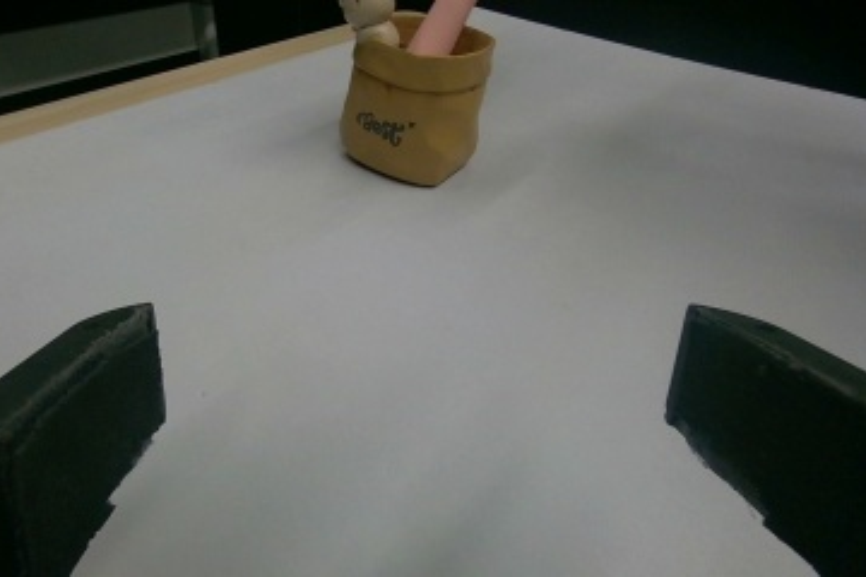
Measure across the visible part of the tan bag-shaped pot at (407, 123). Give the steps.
Actual size ≈ 7.4 cm
Edges: (349, 88), (477, 111)
Size in the image = √((477 − 349)² + (111 − 88)²) = 130 px
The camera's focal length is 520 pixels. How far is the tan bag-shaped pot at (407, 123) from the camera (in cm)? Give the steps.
Distance = focal length × actual size / size in the image = 520 × 7.4 / 130 = 29.6 cm
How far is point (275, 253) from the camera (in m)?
0.260
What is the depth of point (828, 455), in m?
0.063
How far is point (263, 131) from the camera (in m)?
0.363
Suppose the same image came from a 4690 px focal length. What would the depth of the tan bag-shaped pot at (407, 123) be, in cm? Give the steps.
Distance = focal length × actual size / size in the image = 4690 × 7.4 / 130 = 267.0 cm
